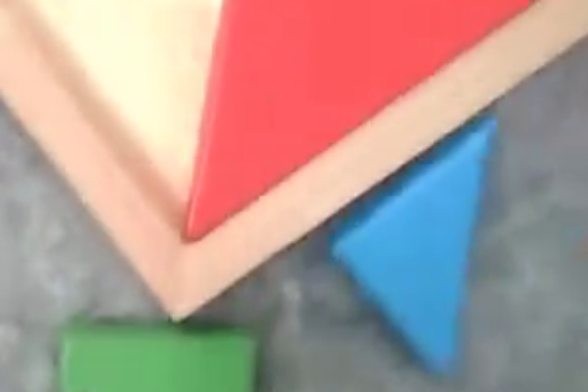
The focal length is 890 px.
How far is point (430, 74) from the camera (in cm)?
15.3
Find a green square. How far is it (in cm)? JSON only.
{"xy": [159, 383], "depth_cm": 16.4}
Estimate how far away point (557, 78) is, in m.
0.17
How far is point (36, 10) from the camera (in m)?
0.15
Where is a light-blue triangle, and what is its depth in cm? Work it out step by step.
Location: (422, 254)
Endpoints: (334, 222), (470, 245)
Size in the image = sqrt((470 - 334)^2 + (245 - 222)^2) = 138 px
Physical size: about 2.5 cm
Distance = focal length * physical size / size in the image = 890 * 2.5 / 138 = 16.1 cm
